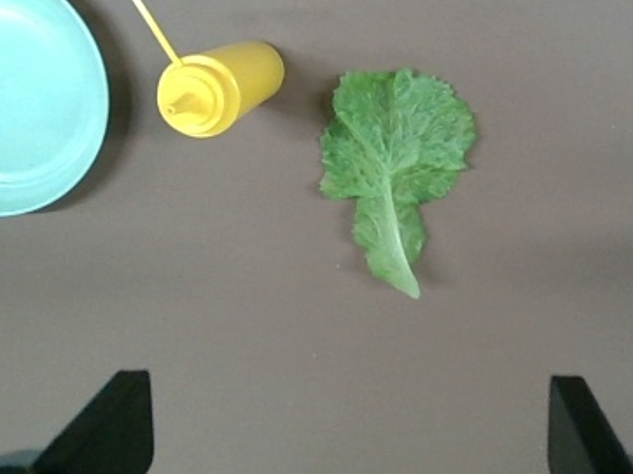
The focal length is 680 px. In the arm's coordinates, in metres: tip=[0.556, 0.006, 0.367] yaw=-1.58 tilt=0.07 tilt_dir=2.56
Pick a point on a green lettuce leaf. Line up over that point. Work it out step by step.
Green lettuce leaf: pixel (394, 146)
Going straight down, the gripper lands at: (400, 142)
Gap right in the picture ≈ -0.004 m
Gap up in the picture ≈ -0.003 m
Picture right, in the arm's axes = (cos(yaw), sin(yaw)) = (cos(-1.58), sin(-1.58)) = (-0.009, -1.000)
Picture up, in the arm's axes = (-sin(yaw), cos(yaw)) = (1.000, -0.009)
Move = gap right × picture right + gap up × picture up = -0.004 × (-0.009, -1.000) + (-0.003) × (1.000, -0.009) = (-0.003, 0.004) m
Target = tip + move = (0.556, 0.006) + (-0.003, 0.004) = (0.553, 0.010) m
Distance to move = √((-0.003)² + 0.004²) = 0.005 m
Lined up before moving (within 0.02 m)? 0.005 < 0.02, so yes
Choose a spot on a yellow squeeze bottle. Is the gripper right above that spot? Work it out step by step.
Yellow squeeze bottle: pixel (208, 88)
Going straight down, the gripper lands at: (400, 142)
Gap right in the picture ≈ -0.100 m
Gap up in the picture ≈ 0.054 m
Picture right, in the arm's axes = (cos(yaw), sin(yaw)) = (cos(-1.58), sin(-1.58)) = (-0.009, -1.000)
Picture up, in the arm's axes = (-sin(yaw), cos(yaw)) = (1.000, -0.009)
Move = gap right × picture right + gap up × picture up = -0.100 × (-0.009, -1.000) + 0.054 × (1.000, -0.009) = (0.055, 0.100) m
Target = tip + move = (0.556, 0.006) + (0.055, 0.100) = (0.611, 0.106) m
Distance to move = √(0.055² + 0.100²) = 0.114 m
Lined up (within 0.02 m)? 0.114 ≥ 0.02, so no
